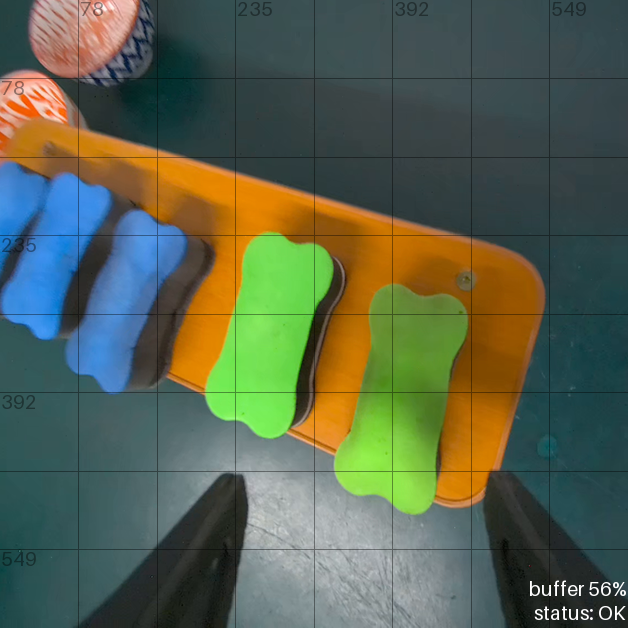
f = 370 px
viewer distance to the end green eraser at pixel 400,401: 13.3 centimetres
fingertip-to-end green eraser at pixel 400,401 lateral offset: 1.2 centimetres right
